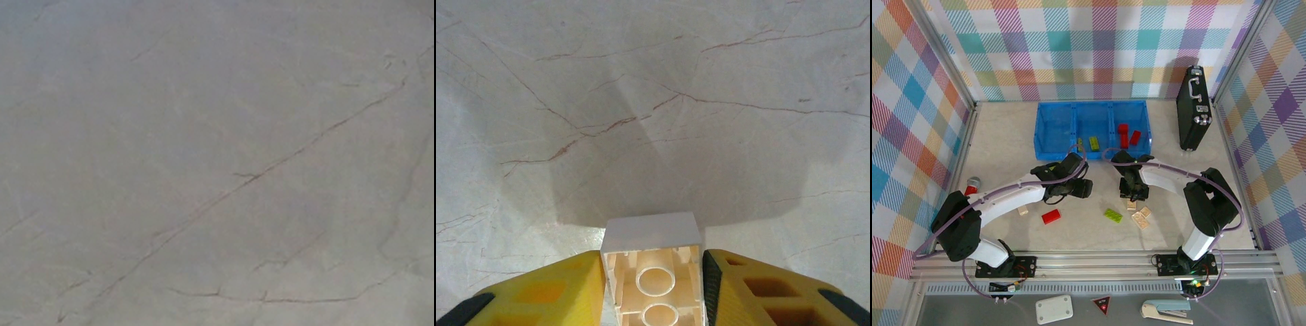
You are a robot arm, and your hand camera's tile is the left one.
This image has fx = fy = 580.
[request] Is the point at <168, 191> nearer than 8.8cm to the camera or not? (yes/no)
[reply] no
[request] Is the point at <65, 227> nearer than 30cm to the camera or not? (yes/no)
[reply] yes
[request] Is the point at <395, 27> nearer than 30cm to the camera or not? (yes/no)
[reply] yes
[request] Is the point at <43, 181> nearer than 9cm to the camera or not? (yes/no)
[reply] no
